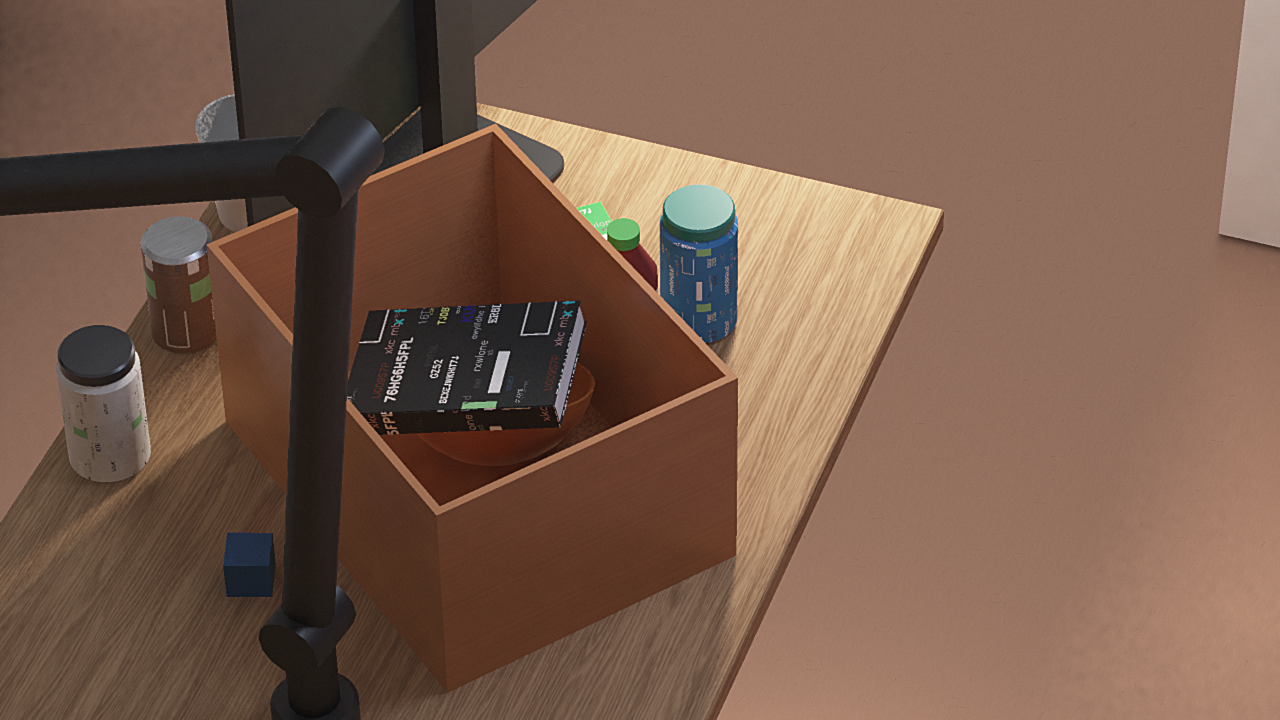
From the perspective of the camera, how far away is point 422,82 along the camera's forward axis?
3.98 m

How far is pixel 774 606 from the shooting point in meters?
4.82

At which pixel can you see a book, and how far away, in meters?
[466, 367], 3.712 meters

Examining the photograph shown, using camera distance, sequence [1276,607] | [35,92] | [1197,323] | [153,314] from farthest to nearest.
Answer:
1. [35,92]
2. [1197,323]
3. [1276,607]
4. [153,314]

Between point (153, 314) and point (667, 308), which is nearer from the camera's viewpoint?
point (667, 308)

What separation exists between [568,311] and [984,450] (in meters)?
1.35

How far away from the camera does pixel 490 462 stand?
12.372 ft

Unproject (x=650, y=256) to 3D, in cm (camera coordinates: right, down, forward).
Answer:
(1.0, -9.9, 404.2)

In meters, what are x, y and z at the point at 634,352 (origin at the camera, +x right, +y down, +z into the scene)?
(-0.005, -0.007, 3.757)

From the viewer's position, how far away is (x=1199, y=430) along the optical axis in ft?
16.47

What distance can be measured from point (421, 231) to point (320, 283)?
0.68m

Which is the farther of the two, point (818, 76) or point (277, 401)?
point (818, 76)

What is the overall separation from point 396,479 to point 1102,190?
198.5 cm

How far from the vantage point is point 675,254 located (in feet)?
12.72

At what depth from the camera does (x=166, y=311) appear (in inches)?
153.90

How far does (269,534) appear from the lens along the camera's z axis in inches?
146.58

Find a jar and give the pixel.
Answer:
(700,259)

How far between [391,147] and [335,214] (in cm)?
100.7

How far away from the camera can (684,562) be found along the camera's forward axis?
3718 millimetres
